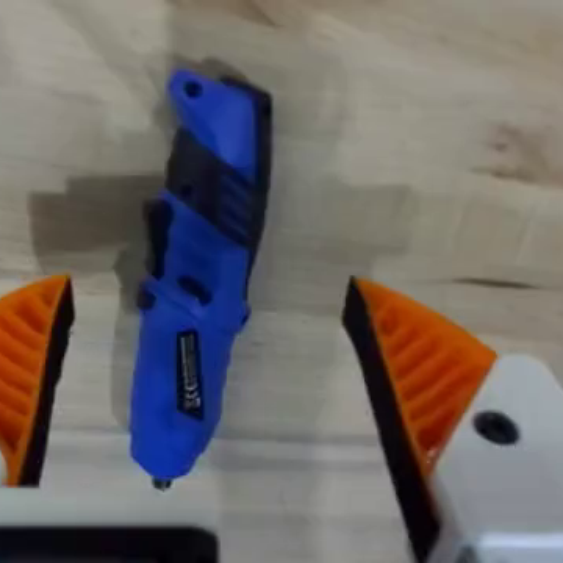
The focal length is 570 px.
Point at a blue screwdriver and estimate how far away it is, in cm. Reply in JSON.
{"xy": [207, 211], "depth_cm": 23.5}
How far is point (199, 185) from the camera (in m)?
0.234
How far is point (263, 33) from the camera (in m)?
0.257
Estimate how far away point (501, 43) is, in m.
0.279
